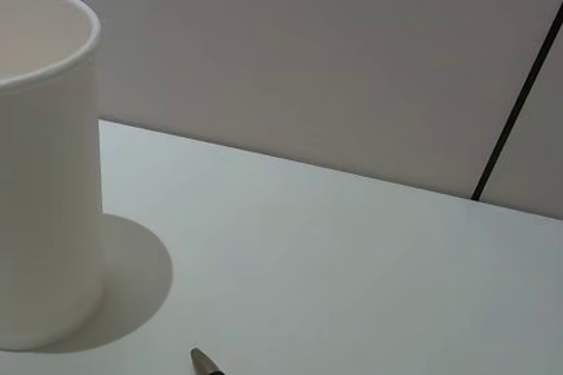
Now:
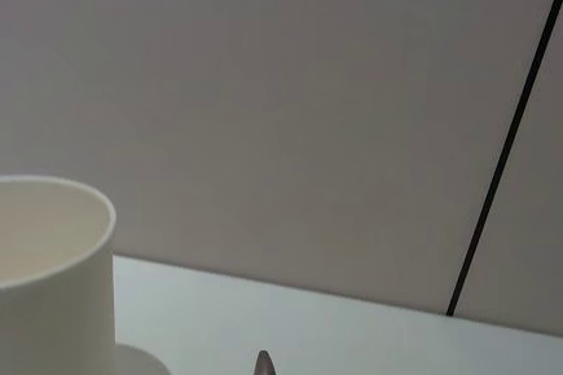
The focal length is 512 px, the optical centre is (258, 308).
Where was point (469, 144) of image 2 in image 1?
out of view
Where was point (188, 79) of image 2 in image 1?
out of view
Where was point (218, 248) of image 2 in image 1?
[222, 112]
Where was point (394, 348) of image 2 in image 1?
[416, 233]
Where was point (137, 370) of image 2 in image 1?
[129, 243]
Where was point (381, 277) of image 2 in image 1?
[407, 153]
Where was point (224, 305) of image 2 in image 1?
[228, 178]
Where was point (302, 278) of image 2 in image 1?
[317, 152]
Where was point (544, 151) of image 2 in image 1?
out of view
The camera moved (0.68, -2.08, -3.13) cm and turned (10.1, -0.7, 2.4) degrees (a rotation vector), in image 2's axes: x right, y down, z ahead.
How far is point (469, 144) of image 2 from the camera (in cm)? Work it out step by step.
Match in image 1: out of view, so can't triangulate
Depth by eye ≈ 27.5 cm
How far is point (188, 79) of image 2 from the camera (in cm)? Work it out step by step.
Match in image 1: out of view, so can't triangulate
Depth by eye ≈ 28.9 cm
